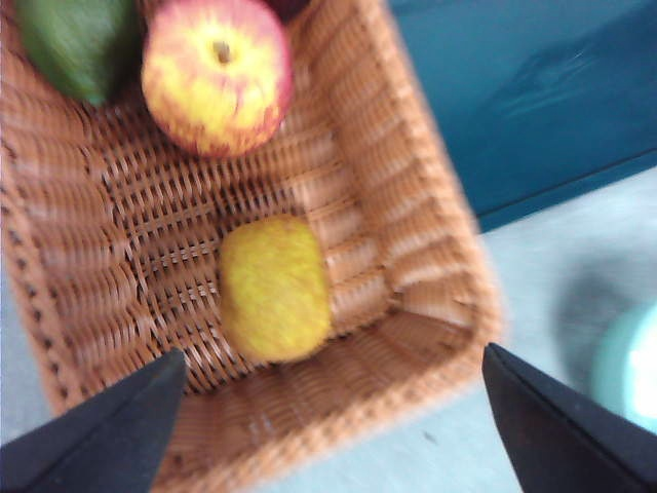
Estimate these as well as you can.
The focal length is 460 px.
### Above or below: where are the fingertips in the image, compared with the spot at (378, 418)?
above

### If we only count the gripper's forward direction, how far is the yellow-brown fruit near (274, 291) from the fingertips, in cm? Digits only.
8.6

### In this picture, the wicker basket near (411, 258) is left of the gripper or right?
right

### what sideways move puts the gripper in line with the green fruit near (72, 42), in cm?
left 12.1

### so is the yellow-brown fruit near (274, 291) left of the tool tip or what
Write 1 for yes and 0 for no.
1

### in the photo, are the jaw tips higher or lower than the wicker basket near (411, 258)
lower

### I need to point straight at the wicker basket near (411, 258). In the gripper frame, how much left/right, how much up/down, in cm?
right 3.9 / down 2.3

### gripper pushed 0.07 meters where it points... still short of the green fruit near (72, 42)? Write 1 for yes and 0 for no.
1

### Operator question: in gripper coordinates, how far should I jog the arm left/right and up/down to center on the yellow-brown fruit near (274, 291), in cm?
left 2.9 / down 2.2

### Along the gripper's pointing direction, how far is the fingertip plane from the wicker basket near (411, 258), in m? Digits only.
0.128

